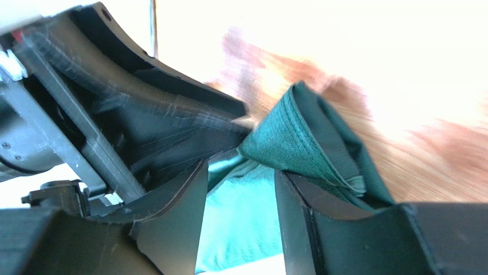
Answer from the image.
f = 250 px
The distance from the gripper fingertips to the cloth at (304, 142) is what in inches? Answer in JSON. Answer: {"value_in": 2}
